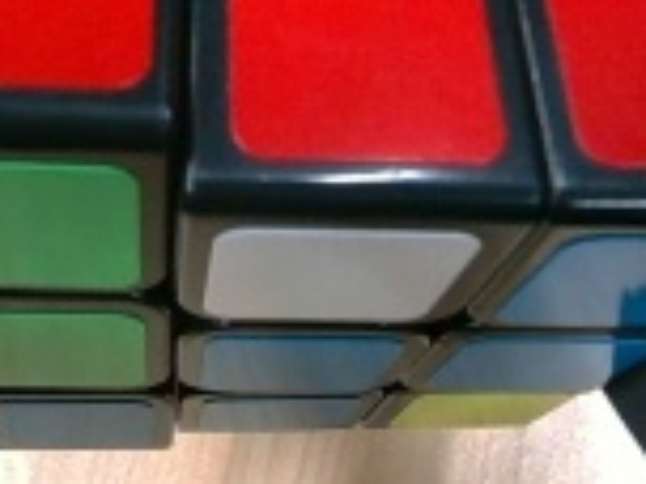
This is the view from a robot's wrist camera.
| the cube at (346, 40) depth from viewpoint | 0.062 meters |
| distance camera to the surface at (575, 112) | 0.064 meters |
| depth at the surface at (342, 218) | 0.061 meters |
| farthest of the surface at (10, 375) and the surface at (397, 87) | the surface at (10, 375) |
| the surface at (10, 375) / the cube at (346, 40) distance | 0.048 meters |
| far object the surface at (461, 248) vs the surface at (499, 384) | the surface at (499, 384) |
| the surface at (575, 112)–the surface at (461, 248) distance | 0.012 meters |
| the surface at (499, 384) / the surface at (418, 307) distance | 0.021 meters |
